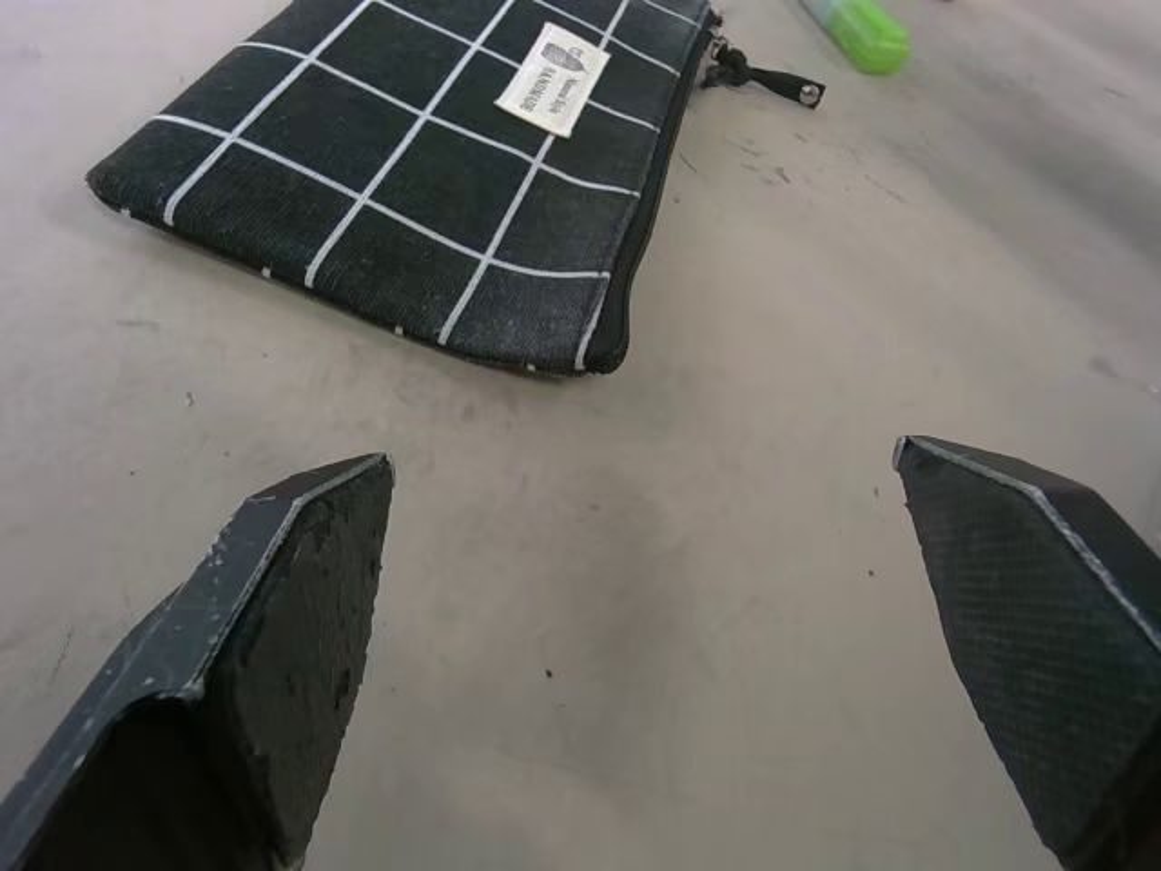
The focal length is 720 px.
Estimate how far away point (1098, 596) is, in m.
0.062
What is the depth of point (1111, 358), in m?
0.231
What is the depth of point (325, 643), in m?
0.074
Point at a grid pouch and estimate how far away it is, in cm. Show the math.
Pixel: (345, 158)
Edge pixels: (206, 76), (659, 199)
Span in pixels = √((659 - 206)² + (199 - 76)²) = 469 px
True span ≈ 11.9 cm
Distance from the camera = focal length × true span / span in pixels = 720 × 11.9 / 469 = 18.3 cm
